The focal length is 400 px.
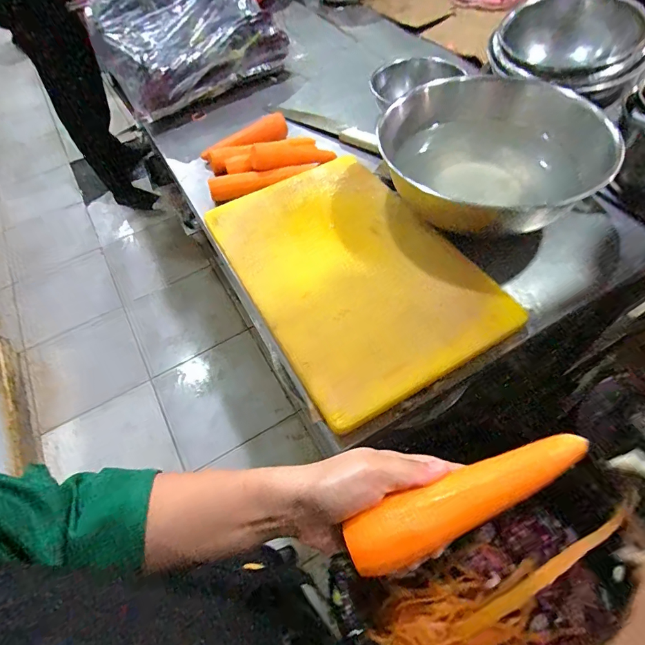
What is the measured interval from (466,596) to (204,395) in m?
1.198

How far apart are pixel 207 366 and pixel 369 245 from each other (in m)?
1.158

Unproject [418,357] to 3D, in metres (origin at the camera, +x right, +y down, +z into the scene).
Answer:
(0.122, 0.044, 0.517)

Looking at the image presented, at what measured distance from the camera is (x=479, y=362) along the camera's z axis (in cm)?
54.3

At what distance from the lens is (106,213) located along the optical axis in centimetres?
216.2

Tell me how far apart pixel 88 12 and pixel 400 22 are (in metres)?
0.875

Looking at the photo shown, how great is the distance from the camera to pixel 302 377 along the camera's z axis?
20.03 inches

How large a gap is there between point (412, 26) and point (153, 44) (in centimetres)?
78.3

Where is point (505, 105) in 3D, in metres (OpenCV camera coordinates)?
(0.289, -0.343, 0.639)

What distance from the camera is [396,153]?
0.734 m

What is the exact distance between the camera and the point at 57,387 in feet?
5.643

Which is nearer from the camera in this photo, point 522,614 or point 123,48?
point 522,614

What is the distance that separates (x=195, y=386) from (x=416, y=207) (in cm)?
124.0

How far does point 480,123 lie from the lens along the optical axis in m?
0.666

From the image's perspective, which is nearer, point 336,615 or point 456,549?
point 336,615

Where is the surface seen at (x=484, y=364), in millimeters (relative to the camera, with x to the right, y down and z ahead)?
(217, 56, 544)

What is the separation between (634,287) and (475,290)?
350 millimetres

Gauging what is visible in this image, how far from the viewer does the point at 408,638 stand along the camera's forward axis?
65.9cm

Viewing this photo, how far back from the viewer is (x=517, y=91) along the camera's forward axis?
0.623m

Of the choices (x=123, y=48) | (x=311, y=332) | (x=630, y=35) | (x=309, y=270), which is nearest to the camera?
(x=311, y=332)

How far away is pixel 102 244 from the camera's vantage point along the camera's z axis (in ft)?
6.808

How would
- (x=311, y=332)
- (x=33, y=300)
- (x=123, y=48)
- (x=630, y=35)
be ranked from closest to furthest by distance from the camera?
(x=311, y=332) < (x=630, y=35) < (x=123, y=48) < (x=33, y=300)

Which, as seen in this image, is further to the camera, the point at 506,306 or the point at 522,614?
the point at 522,614
